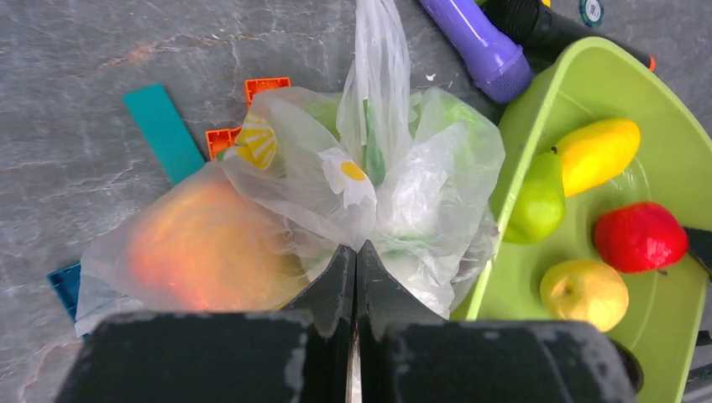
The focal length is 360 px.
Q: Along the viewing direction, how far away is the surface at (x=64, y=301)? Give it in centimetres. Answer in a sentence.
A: The surface at (x=64, y=301) has a depth from the camera of 21.4 cm.
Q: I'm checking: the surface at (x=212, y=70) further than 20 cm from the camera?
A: yes
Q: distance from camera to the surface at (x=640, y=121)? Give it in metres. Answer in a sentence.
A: In this image, the depth of the surface at (x=640, y=121) is roughly 0.376 m.
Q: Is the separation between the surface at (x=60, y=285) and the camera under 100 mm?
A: no
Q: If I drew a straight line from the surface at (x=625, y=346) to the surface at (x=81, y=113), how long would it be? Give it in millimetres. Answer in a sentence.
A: Taking depth into account, the surface at (x=625, y=346) and the surface at (x=81, y=113) are 531 mm apart.
